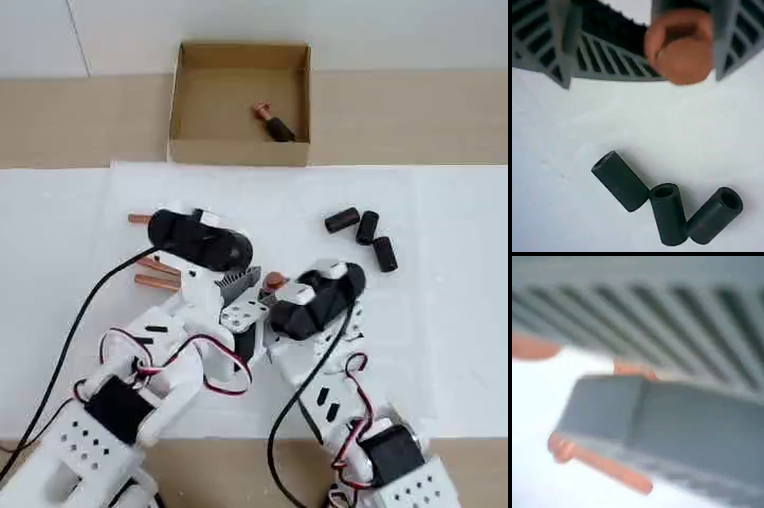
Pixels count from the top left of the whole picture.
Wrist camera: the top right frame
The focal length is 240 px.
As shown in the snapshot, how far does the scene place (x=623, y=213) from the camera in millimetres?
218

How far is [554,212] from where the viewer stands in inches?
7.83

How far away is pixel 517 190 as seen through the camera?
7.70 inches

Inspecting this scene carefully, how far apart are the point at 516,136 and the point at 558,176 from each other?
0.053 metres

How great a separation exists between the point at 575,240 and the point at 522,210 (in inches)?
1.95

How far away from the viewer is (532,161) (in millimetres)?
208

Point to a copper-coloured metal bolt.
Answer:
(680, 49)

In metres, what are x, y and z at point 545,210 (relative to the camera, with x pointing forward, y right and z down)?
(0.197, -0.077, 0.071)

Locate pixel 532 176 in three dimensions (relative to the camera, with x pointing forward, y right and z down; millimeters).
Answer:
(203, -91, 44)

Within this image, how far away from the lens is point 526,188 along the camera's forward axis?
0.198 m

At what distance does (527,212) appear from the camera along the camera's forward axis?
7.57 inches

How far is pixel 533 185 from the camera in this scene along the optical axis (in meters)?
0.201

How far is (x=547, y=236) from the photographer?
0.190m
